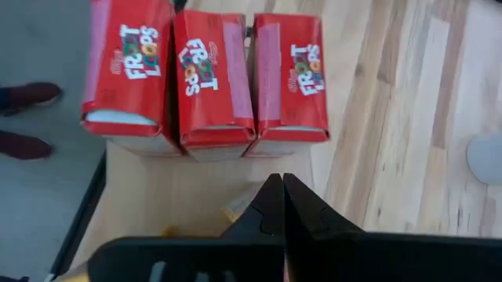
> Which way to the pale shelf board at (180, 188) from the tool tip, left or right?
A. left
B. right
A.
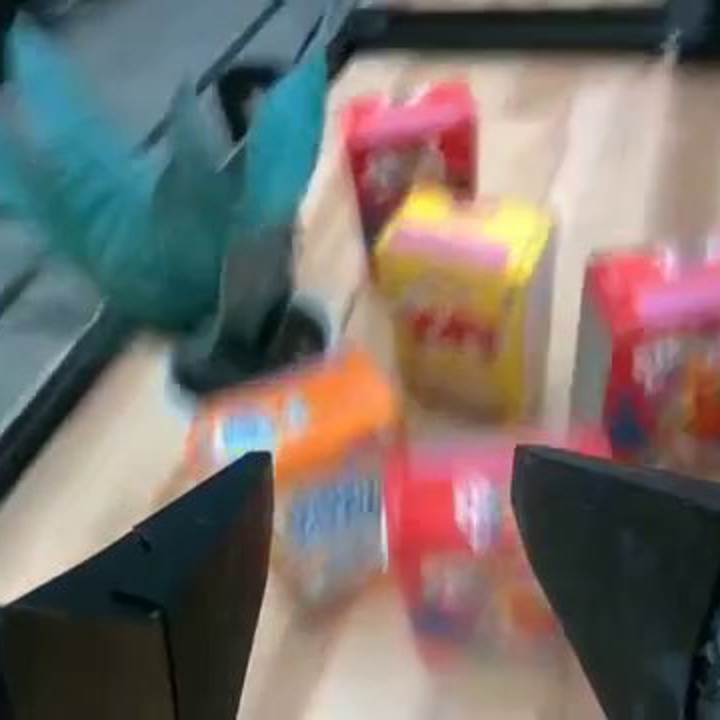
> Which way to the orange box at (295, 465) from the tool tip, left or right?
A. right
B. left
B.
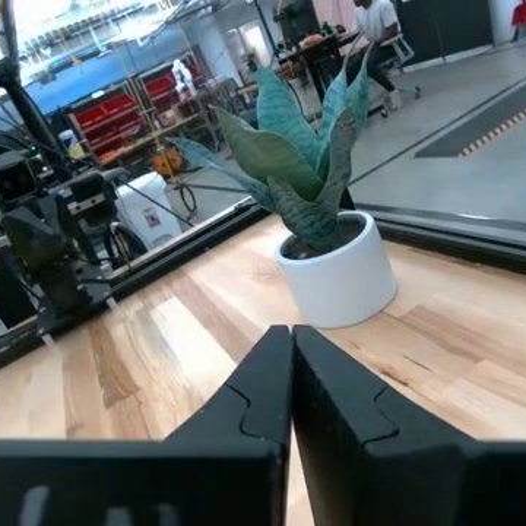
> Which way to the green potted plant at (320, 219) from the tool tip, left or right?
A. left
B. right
B.
